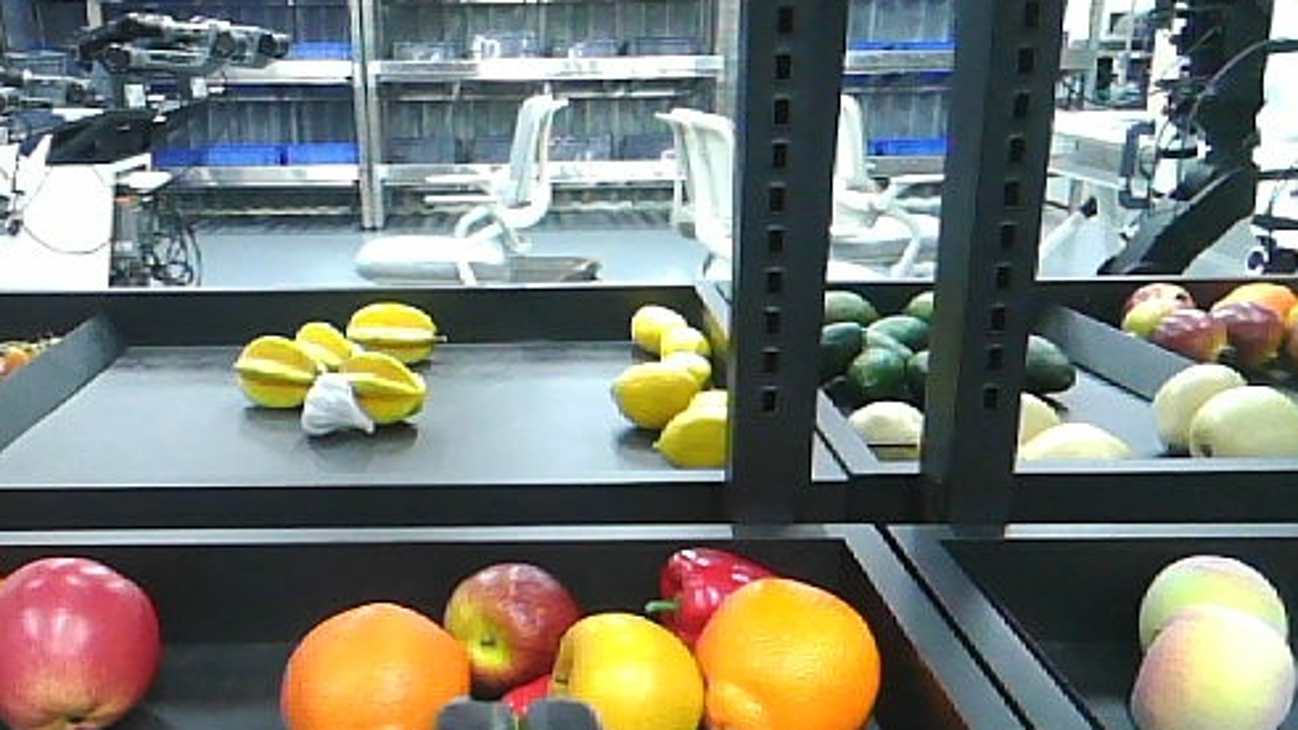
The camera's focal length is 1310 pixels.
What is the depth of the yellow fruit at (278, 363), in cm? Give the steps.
Real size ≈ 7.1 cm
Edge pixels: (257, 400), (293, 341)
Size in the image = √((293 − 257)² + (400 − 341)²) = 69 px
Distance from the camera = focal length × real size ÷ size in the image = 1310 × 7.1 ÷ 69 = 134.8 cm
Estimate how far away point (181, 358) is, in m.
1.55
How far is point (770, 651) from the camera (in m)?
0.65
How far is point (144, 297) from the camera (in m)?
1.59
